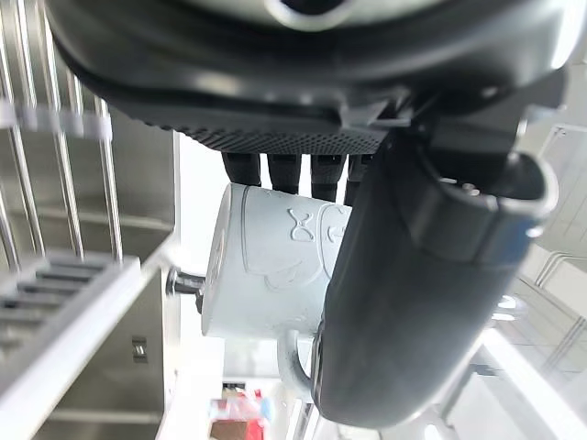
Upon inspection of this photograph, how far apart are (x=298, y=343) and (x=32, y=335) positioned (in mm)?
176

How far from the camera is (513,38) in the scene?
0.040 metres

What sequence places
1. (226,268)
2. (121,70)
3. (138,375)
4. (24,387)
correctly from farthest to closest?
1. (138,375)
2. (24,387)
3. (226,268)
4. (121,70)

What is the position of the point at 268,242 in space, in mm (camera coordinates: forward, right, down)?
(115, -16, 4)

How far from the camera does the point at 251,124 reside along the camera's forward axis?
5.7 centimetres

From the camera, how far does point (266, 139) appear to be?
76 millimetres

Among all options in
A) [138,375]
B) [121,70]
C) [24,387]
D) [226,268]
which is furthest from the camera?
[138,375]

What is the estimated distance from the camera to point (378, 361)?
0.061 m

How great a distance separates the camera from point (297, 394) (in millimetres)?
98

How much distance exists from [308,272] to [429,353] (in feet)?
0.207

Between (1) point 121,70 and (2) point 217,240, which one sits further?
(2) point 217,240

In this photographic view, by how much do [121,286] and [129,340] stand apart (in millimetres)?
205

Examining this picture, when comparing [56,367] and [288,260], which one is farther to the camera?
[56,367]

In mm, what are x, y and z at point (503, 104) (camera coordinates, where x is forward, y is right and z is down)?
(46, 34, -22)

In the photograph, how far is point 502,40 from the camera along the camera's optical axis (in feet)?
0.131

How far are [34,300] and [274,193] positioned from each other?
19.6 cm

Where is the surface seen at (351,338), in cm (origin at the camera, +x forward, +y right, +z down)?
(6.2, 1.0, 2.4)

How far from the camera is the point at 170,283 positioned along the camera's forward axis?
368 mm

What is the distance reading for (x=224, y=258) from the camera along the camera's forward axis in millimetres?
107

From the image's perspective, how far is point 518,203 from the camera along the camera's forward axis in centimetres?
4.4

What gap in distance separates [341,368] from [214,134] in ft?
0.225

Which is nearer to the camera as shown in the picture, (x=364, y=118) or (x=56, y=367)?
(x=364, y=118)

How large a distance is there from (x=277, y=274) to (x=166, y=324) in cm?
36.7
